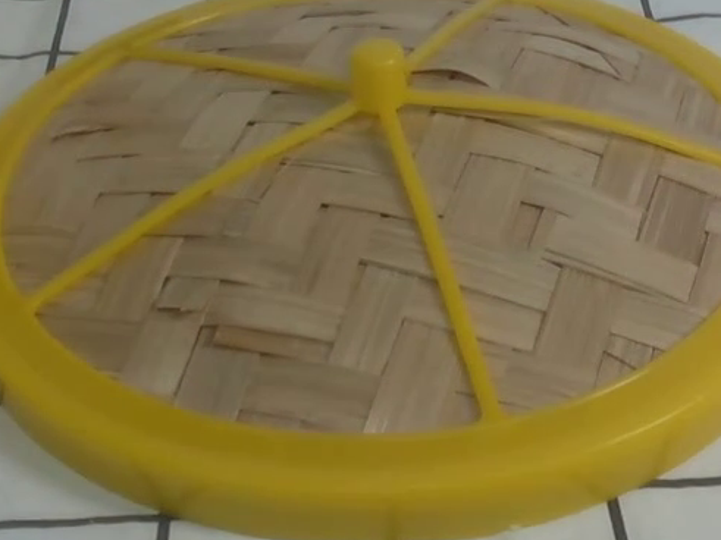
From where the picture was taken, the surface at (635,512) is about 11.0 in away.
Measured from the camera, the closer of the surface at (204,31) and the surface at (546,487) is the surface at (546,487).
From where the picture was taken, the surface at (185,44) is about 15.8 in away.
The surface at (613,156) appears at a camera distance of 13.0 in.
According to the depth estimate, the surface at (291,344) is 11.4 in from the camera.
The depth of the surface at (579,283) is 11.7 in.
